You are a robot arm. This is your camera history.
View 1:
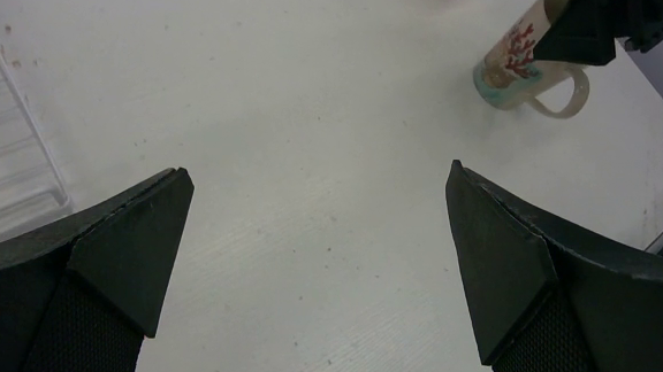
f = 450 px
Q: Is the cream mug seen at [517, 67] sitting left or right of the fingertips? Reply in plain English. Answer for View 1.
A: To reach the cream mug seen at [517, 67], the hand has to go right.
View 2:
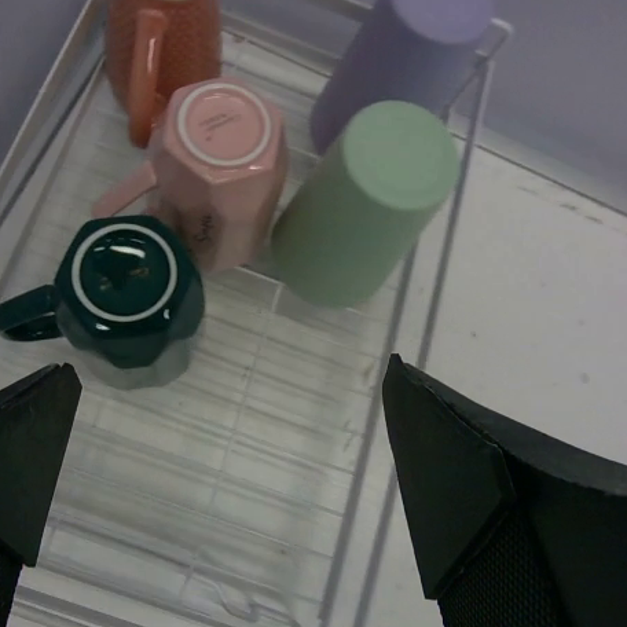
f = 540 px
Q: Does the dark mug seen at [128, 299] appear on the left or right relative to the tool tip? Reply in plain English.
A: To reach the dark mug seen at [128, 299], the hand has to go left.
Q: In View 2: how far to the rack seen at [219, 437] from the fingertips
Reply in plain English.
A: Measured at the fingertips, my distance to the rack seen at [219, 437] is 24.3 cm.
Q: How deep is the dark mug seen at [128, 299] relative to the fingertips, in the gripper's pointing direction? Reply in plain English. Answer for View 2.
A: The forward distance from the fingertips along the gripper's axis to the dark mug seen at [128, 299] is 8.6 cm.
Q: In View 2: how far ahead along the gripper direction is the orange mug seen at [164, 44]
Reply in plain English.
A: The gripper's remaining advance to be level with the orange mug seen at [164, 44] is 24.8 cm.
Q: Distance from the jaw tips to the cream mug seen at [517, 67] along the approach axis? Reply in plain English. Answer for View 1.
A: The approach depth from the fingertips to the cream mug seen at [517, 67] is about 30.1 cm.
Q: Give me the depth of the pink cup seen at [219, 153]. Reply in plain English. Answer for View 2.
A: The pink cup seen at [219, 153] is at a depth of 26.4 cm.
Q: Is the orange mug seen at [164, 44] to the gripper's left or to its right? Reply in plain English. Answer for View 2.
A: To bring the tool in line with the orange mug seen at [164, 44], nudge it left.
